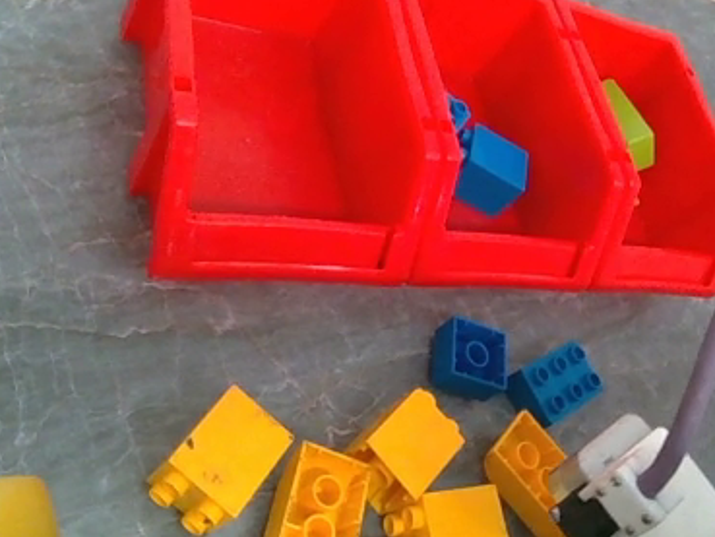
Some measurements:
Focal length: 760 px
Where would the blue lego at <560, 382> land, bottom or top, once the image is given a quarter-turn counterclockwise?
top
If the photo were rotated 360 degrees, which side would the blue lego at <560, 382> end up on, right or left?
right
